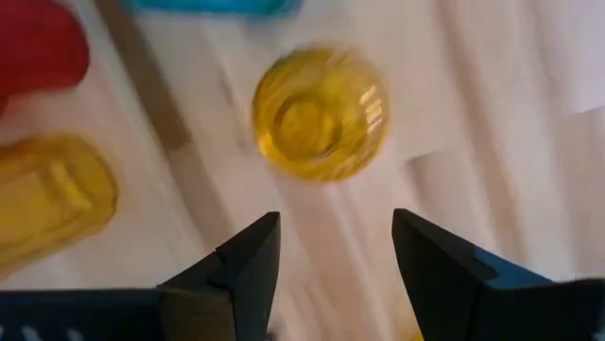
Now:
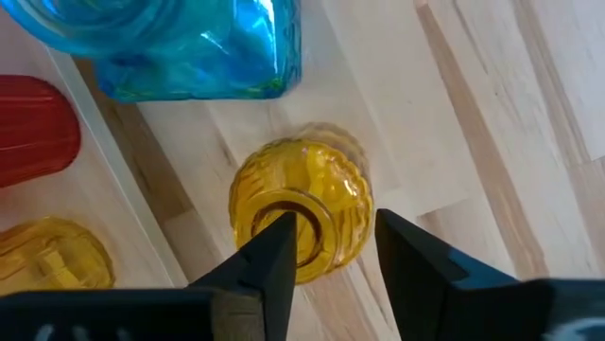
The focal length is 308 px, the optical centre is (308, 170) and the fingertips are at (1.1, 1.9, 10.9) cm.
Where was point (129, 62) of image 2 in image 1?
out of view
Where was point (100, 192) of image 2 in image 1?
[106, 113]
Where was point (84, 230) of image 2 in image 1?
[89, 146]
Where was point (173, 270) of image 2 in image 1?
[173, 196]
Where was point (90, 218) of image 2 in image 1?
[96, 136]
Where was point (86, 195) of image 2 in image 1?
[92, 115]
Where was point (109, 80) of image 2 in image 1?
out of view
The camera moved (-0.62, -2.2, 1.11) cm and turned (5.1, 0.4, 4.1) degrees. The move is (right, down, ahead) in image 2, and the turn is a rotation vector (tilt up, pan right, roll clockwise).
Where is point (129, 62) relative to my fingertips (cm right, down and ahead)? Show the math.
Same point in image 1: out of view, so can't triangulate
Depth by eye ~ 8.9 cm
Right of the camera = (x - centre x) * depth / focal length = (129 - 308) * 8.9 / 308 = -5.2 cm
Down from the camera = (y - centre y) * depth / focal length = (62 - 170) * 8.9 / 308 = -3.1 cm
From the fingertips = (right, down, depth) - fingertips = (-5.2, -3.1, 8.9) - (1.1, 1.9, 10.9) = (-6.3, -5.0, -2.0) cm
Would the fingertips close on that exact spot? no
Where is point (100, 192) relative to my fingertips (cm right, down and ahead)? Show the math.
Same point in image 1: (106, 113)
Lens distortion: small
With the camera's turn undone = (106, 113) rotated by (-5.1, -0.4, -4.1) degrees = (102, 155)
Parallax in y = 155 - 192 = -37 px
Pixels from centre = 155 - 170 = -15 px
Depth = (focal length * move down - pixels from centre * move ahead) / parallax = (308 * (-2.2) - (-15) * 1.11) / (-37) = (-677.6 - (-16.65)) / (-37) = -660.95 / (-37) = 17.9 cm
Right of the camera = (x - centre x) * depth / focal length = (100 - 308) * 17.9 / 308 = -12.1 cm
Down from the camera = (y - centre y) * depth / focal length = (192 - 170) * 17.9 / 308 = 1.3 cm
From the fingertips = (right, down, depth) - fingertips = (-12.1, 1.3, 17.9) - (1.1, 1.9, 10.9) = (-13.2, -0.6, 7.0) cm
Would the fingertips close on that exact spot? no
